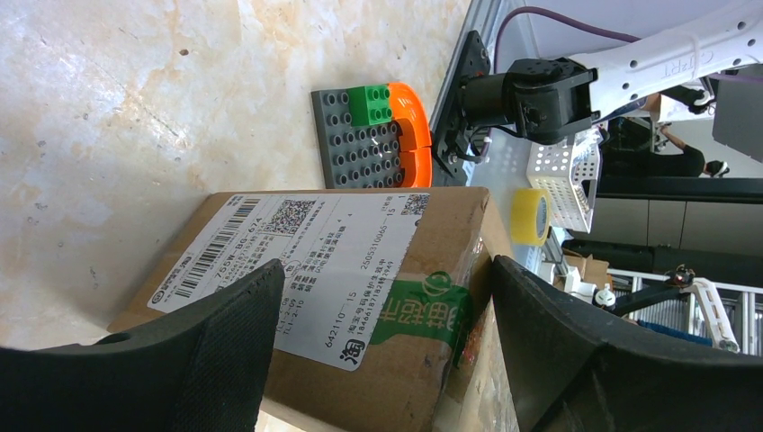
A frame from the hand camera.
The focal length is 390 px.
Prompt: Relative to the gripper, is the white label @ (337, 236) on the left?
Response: Yes.

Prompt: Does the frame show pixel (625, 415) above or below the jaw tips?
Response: Below.

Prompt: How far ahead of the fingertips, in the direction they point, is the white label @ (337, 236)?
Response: 15 mm.

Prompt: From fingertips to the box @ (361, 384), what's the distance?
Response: 46 mm.

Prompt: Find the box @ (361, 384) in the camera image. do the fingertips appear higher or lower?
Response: Higher.

